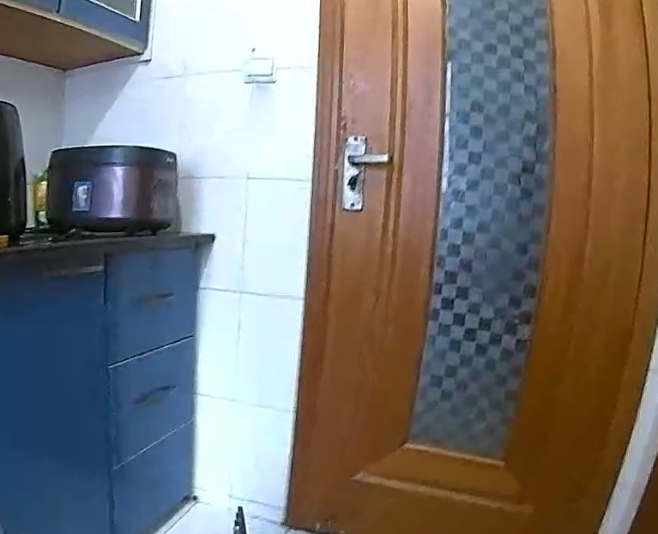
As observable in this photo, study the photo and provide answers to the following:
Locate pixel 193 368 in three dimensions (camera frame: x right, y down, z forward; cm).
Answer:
(-36.3, 26.8, 136.2)

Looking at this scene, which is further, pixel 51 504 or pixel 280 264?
pixel 280 264

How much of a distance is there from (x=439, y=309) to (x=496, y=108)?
501mm

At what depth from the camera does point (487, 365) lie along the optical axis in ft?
3.933

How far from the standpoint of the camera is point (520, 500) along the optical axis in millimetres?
1176

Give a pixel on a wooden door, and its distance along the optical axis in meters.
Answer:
(485,211), 1.185 meters

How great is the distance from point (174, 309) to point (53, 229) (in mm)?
358

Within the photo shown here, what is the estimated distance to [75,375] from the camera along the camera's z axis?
0.894m

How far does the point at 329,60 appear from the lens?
4.049 feet

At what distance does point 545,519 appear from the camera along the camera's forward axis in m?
1.157

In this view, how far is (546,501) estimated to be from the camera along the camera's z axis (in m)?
1.159

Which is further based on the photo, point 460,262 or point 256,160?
point 256,160

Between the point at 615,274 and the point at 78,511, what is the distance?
1303 mm

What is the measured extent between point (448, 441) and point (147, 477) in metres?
0.760

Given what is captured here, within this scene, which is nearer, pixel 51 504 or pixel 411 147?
pixel 51 504

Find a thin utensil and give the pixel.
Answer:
(238, 524)

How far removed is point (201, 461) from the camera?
1413 millimetres

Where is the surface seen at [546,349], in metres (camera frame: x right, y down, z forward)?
(0.514, 0.162, 1.155)

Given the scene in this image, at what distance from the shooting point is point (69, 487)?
874 mm
